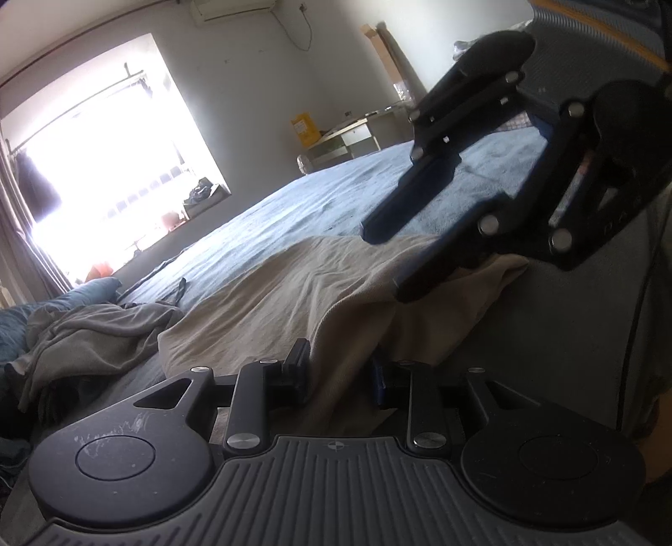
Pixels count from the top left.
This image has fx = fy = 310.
viewer distance to the surface at [222, 279] = 524 mm
camera depth of the surface at [73, 273] = 1646 mm
the surface at [200, 285] behind the surface at [604, 268] (depth) = 437 mm
d(the surface at [73, 273], the surface at [143, 351]) = 2011 mm
measured depth of the surface at [171, 91] = 1880 mm
direct distance the surface at [145, 353]–the surface at [222, 279] = 190 mm
camera range to the surface at [143, 351] = 393 mm
